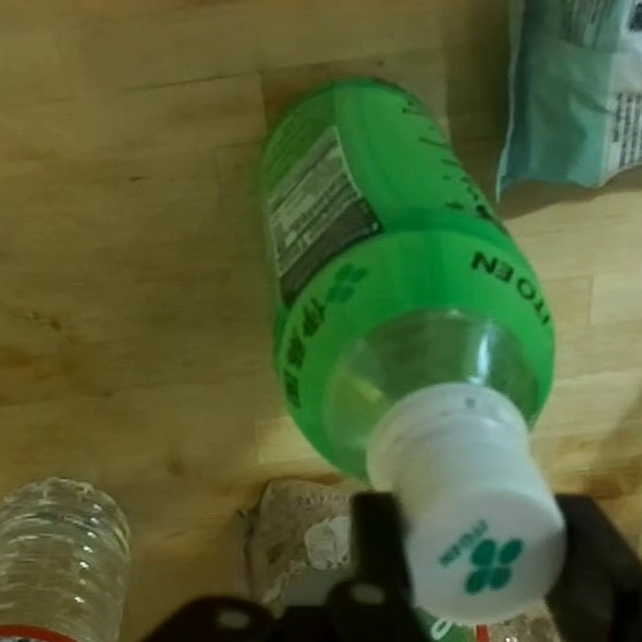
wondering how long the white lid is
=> Approximately 1.8 inches.
